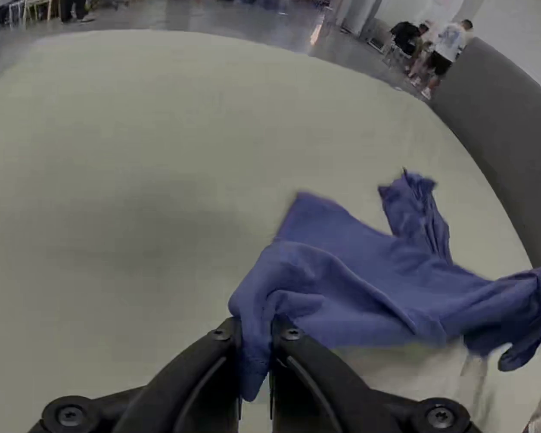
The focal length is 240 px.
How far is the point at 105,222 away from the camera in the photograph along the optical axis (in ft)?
0.829

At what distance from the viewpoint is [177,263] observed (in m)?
0.257

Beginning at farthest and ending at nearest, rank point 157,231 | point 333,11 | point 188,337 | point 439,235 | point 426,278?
point 333,11 → point 439,235 → point 426,278 → point 157,231 → point 188,337

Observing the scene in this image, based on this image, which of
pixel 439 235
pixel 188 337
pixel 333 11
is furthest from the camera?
pixel 333 11

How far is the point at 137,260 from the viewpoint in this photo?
0.799 ft

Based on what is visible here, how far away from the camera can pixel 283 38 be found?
9.007ft

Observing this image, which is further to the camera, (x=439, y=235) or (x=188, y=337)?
(x=439, y=235)

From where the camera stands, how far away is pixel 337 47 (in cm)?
340.6

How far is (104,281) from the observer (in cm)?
21.7

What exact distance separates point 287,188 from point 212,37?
73.0 centimetres

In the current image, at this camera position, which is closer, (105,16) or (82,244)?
(82,244)

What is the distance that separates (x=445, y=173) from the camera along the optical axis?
2.030 feet

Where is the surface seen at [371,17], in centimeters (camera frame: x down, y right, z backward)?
(-474.6, 252.1, -430.3)

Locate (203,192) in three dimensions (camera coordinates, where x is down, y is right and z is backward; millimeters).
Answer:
(-32, -91, -322)

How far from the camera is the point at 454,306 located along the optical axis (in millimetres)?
300

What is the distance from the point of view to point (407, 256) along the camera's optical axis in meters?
0.348

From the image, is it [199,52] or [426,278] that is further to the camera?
[199,52]

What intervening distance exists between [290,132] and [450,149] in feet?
2.434

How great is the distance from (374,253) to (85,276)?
37.5 centimetres

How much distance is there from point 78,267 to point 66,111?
33.1 cm

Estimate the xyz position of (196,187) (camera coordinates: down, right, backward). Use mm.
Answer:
(-39, -101, -323)

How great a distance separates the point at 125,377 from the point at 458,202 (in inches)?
30.96

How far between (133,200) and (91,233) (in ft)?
0.227
